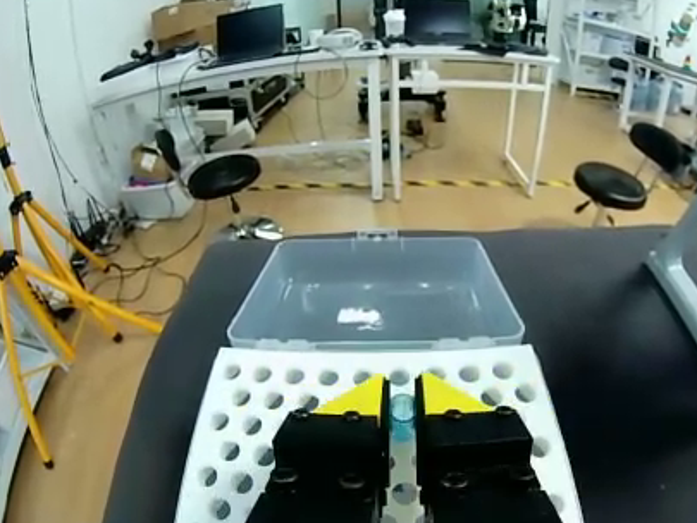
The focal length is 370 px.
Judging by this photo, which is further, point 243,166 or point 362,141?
point 362,141

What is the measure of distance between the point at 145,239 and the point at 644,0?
221.62 inches

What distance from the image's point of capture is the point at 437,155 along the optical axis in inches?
85.89

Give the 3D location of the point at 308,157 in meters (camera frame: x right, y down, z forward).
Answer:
(-0.269, -0.675, 2.323)

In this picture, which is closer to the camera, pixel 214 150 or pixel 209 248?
pixel 209 248

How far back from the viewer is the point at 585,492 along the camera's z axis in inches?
5.02

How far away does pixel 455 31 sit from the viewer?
1570 millimetres

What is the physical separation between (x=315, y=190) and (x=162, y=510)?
1896 millimetres

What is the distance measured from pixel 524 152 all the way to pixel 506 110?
3.216 feet

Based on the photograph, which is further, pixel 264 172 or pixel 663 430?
pixel 264 172

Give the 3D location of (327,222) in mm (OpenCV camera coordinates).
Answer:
(-98, -181, 1722)

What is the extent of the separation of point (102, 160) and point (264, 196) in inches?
44.14

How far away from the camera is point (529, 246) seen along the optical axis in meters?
0.276

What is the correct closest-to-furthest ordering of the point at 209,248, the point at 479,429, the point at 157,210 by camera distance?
1. the point at 479,429
2. the point at 209,248
3. the point at 157,210

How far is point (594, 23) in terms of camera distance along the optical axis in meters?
2.763

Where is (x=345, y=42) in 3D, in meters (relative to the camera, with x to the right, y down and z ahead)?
(-0.041, -0.899, 1.315)

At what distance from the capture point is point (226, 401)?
0.416 feet

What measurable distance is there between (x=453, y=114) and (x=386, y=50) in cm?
165.4

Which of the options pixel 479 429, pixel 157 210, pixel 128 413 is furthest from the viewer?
pixel 157 210

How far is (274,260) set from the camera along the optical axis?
22.3 centimetres

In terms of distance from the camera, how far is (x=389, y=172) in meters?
2.016

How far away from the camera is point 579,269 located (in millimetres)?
249

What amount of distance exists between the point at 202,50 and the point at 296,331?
5.982ft
